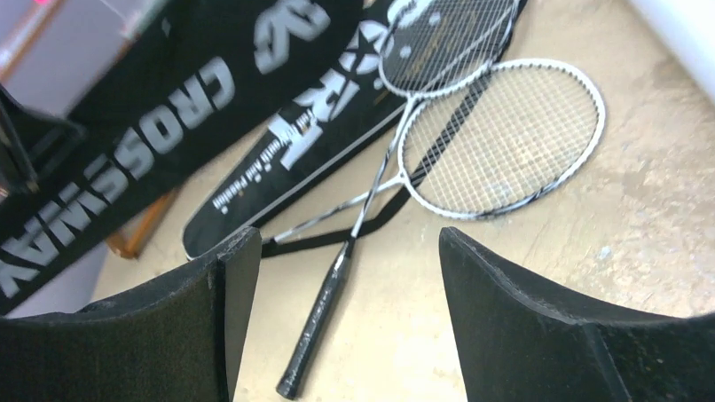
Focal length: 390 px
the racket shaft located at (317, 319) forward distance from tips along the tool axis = 9 centimeters
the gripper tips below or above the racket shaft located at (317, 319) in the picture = above
